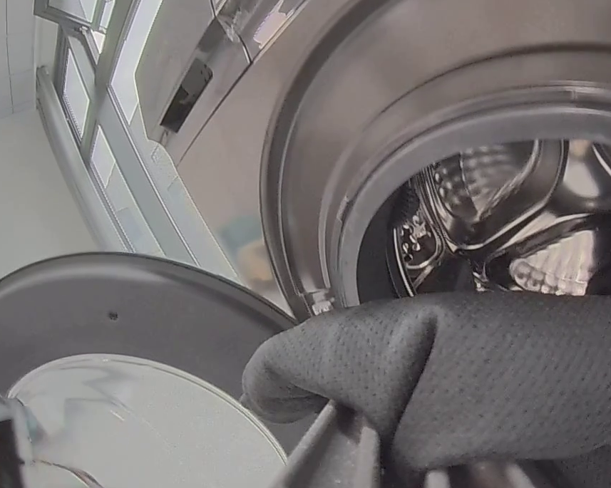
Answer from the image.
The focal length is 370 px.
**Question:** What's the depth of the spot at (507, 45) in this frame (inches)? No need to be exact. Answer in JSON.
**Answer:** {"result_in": 5}

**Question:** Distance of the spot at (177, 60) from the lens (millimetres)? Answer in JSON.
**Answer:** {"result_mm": 281}

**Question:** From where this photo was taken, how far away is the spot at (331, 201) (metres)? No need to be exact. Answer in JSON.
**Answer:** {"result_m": 0.26}

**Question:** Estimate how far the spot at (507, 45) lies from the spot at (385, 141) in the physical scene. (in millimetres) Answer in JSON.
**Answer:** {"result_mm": 86}

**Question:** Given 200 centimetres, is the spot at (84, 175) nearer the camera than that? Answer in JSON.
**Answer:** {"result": false}

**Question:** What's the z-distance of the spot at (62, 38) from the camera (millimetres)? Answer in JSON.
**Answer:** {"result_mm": 2754}

